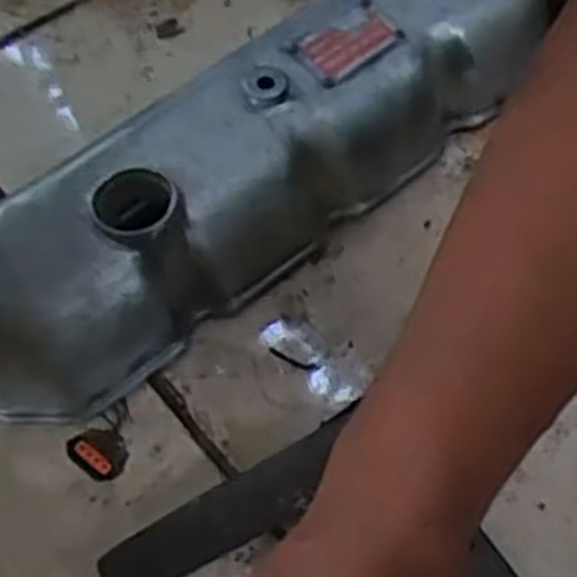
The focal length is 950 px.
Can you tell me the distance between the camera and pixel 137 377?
57.4 centimetres

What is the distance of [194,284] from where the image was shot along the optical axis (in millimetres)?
583

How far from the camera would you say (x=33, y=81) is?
28.00 inches

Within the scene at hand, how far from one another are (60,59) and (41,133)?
0.220ft

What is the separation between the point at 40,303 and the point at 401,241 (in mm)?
232

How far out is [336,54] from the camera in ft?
1.99

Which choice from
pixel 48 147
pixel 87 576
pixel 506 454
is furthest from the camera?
pixel 48 147

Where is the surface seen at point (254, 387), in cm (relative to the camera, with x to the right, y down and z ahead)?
(-2.0, 5.9, 57.1)

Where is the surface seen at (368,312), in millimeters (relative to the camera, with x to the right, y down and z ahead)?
(51, 16, 608)

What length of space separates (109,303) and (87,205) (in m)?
0.06

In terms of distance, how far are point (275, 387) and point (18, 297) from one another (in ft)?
0.50

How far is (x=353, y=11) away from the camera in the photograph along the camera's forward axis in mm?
622

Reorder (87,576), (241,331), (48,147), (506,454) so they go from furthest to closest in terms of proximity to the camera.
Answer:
(48,147) > (241,331) > (87,576) > (506,454)

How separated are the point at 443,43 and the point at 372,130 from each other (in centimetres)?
7.5

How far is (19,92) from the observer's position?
703 millimetres

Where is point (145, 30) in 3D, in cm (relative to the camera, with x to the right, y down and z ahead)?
(-10.3, -18.8, 74.7)

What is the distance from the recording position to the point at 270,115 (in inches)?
23.13

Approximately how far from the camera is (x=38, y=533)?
21.01 inches

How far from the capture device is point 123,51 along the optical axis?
740 millimetres

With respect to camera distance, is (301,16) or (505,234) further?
(301,16)

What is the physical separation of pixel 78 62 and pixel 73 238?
0.756ft

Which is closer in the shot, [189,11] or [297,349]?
[297,349]

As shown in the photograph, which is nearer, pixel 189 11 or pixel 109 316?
pixel 109 316
